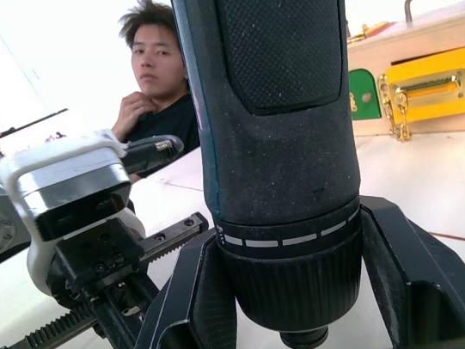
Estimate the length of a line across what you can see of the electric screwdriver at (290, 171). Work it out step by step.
Real size ≈ 3.5 cm
Edge pixels: (204, 179), (357, 165)
Size in the image = √((357 - 204)² + (179 - 165)²) = 154 px
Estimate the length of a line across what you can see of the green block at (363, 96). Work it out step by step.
Real size ≈ 6.0 cm
Edge pixels: (361, 68), (366, 119)
Size in the image = √((366 - 361)² + (119 - 68)²) = 51 px
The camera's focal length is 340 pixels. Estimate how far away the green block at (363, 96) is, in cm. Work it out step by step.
Distance = focal length × real size / size in the image = 340 × 6.0 / 51 = 40.0 cm
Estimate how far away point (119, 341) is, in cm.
14.4
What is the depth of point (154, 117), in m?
0.885
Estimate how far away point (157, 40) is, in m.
0.855
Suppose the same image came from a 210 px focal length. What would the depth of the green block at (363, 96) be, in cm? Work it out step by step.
Distance = focal length × real size / size in the image = 210 × 6.0 / 51 = 24.7 cm
